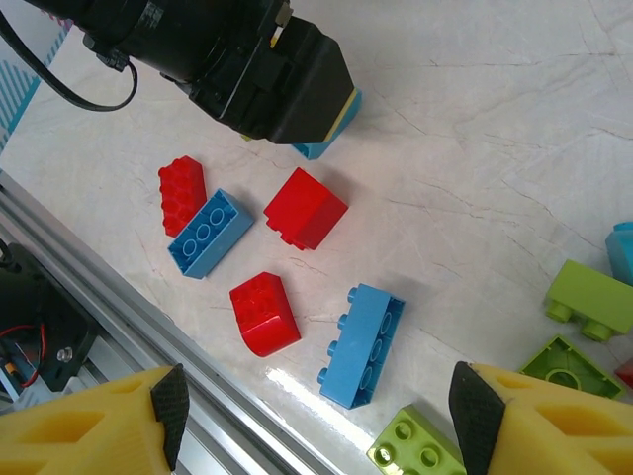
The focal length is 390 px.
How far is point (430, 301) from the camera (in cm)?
22.4
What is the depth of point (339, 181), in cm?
27.2
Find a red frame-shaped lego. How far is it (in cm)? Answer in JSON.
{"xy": [267, 324], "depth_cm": 24.8}
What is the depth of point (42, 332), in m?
0.363
